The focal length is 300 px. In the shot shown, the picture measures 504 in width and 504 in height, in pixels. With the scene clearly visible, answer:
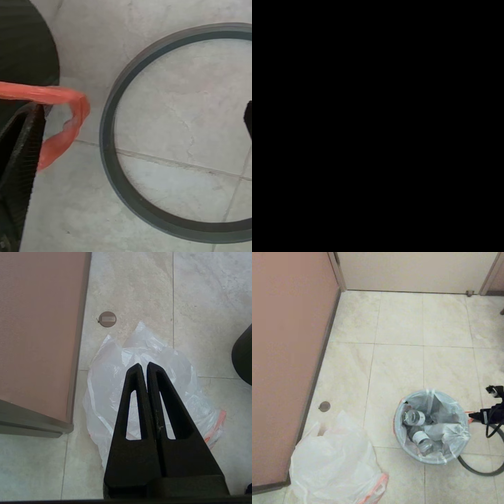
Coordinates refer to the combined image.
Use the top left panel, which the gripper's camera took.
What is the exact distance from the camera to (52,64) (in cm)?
31.7

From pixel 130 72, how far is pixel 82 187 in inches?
6.94

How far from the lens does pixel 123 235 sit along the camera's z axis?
1.409 feet

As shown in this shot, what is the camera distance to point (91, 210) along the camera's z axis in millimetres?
420

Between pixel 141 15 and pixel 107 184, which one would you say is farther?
pixel 107 184

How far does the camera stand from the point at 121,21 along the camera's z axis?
307 millimetres

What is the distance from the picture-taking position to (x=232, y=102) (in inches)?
12.85

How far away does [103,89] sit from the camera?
34.3cm

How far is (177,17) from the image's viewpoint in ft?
0.977

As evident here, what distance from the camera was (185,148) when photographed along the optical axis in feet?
1.179

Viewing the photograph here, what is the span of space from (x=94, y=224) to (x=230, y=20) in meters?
0.313

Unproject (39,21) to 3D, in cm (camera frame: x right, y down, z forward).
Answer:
(-9.2, -11.0, 31.8)

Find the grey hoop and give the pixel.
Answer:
(224,229)

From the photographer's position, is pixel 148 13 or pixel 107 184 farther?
pixel 107 184

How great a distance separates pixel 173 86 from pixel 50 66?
132 mm

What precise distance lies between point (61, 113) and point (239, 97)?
0.728 ft

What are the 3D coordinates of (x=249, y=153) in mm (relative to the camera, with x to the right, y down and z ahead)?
(142, 31, 351)
